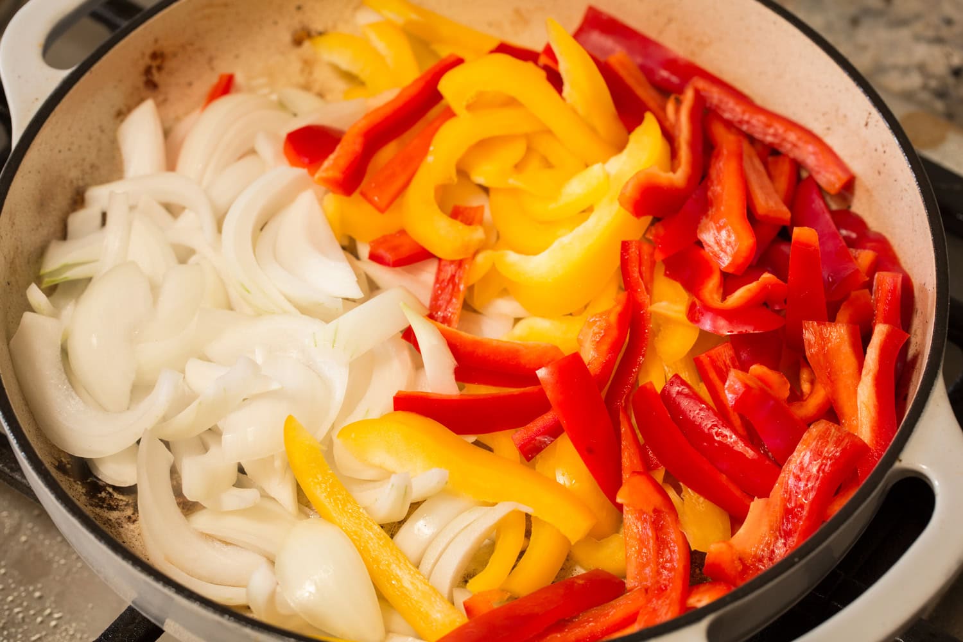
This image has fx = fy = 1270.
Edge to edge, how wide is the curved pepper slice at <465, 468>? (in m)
around 0.015 meters
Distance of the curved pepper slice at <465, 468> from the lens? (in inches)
around 15.4 inches
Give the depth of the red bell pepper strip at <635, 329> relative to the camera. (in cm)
around 42.2 centimeters
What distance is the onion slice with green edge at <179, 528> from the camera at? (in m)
around 0.383 meters
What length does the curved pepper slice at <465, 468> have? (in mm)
around 81 millimeters
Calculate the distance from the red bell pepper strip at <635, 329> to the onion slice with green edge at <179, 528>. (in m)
around 0.159 meters
